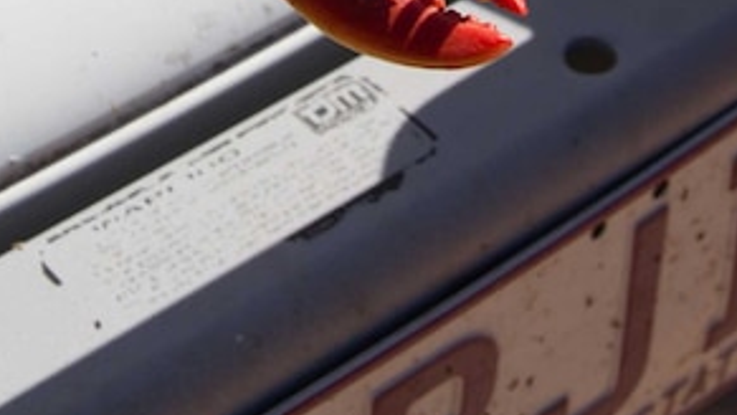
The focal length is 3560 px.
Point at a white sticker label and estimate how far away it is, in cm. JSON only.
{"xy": [236, 193], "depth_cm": 114.2}
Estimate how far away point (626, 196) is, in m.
1.18
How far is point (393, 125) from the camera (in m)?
1.17
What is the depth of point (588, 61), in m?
1.21
